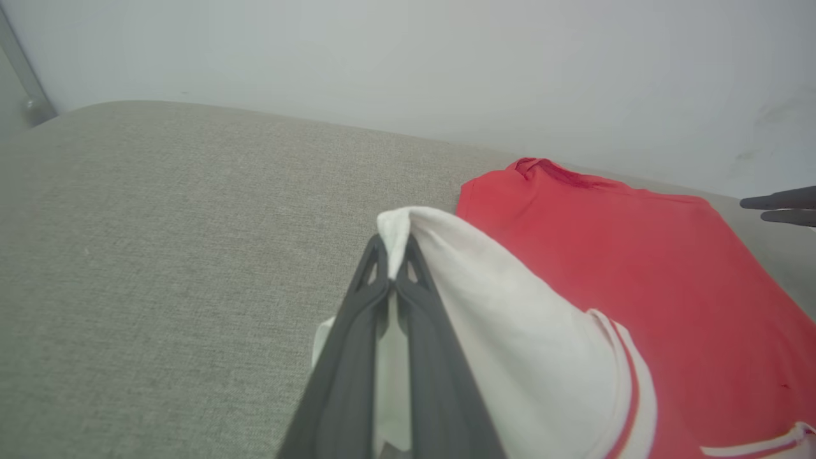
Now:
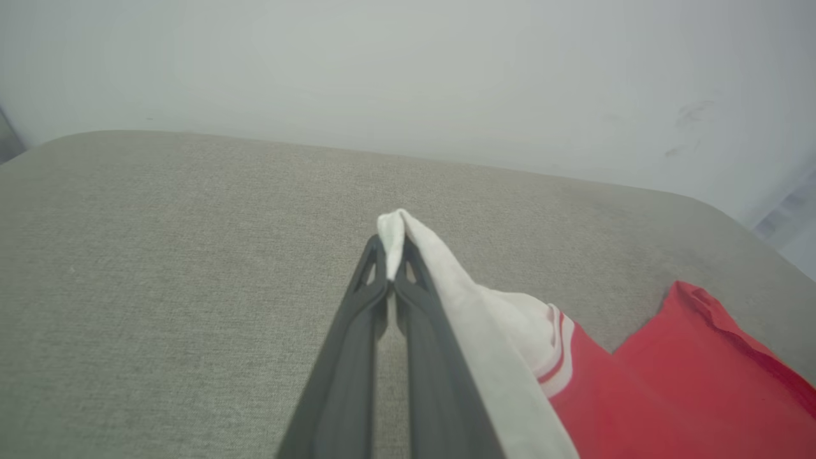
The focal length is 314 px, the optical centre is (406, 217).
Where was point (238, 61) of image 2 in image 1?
[278, 32]
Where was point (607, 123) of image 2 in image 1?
[677, 119]
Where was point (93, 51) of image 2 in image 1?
[128, 17]
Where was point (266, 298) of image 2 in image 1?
[308, 300]
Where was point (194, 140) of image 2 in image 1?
[229, 114]
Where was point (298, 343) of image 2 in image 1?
hidden
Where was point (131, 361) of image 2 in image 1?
[147, 372]
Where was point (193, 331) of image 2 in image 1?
[222, 337]
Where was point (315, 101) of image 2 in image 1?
[356, 79]
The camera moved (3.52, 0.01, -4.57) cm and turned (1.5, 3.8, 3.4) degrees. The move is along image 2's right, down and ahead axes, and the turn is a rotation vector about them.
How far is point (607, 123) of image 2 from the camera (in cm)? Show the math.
Same point in image 1: (677, 119)
Lens distortion: too large to triangulate
Depth by eye ≈ 66.7 cm
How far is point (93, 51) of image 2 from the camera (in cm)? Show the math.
Same point in image 1: (128, 17)
Lens distortion: too large to triangulate
Depth by eye ≈ 51.5 cm
